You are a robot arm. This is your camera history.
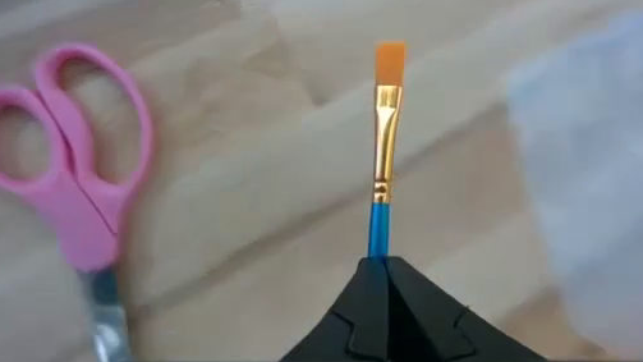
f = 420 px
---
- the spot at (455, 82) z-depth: 18 centimeters
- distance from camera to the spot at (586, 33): 19 centimeters
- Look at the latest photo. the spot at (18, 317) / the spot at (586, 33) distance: 26 centimeters
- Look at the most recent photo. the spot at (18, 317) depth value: 15 centimeters
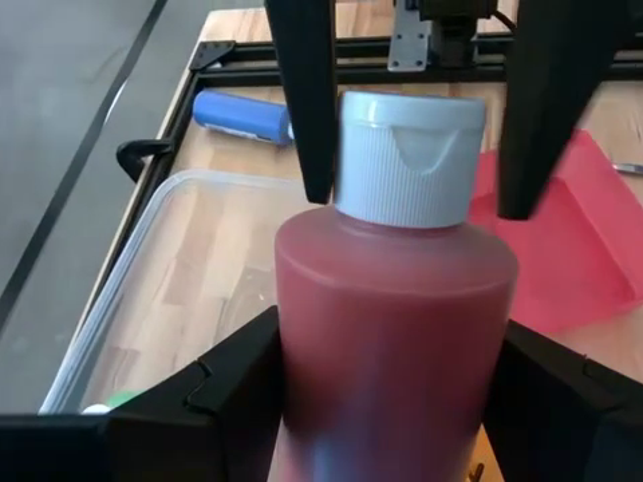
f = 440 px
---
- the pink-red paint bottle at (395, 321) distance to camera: 7 centimeters
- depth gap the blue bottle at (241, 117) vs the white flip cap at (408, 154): 49 centimeters
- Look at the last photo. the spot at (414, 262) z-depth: 7 centimeters
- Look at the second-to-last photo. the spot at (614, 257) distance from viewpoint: 21 centimeters
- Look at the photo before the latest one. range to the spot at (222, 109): 16 centimeters
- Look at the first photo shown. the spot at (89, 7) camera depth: 15 centimeters
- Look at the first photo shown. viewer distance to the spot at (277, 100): 16 centimeters
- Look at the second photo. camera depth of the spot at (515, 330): 9 centimeters
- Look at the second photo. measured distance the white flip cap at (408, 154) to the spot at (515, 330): 4 centimeters
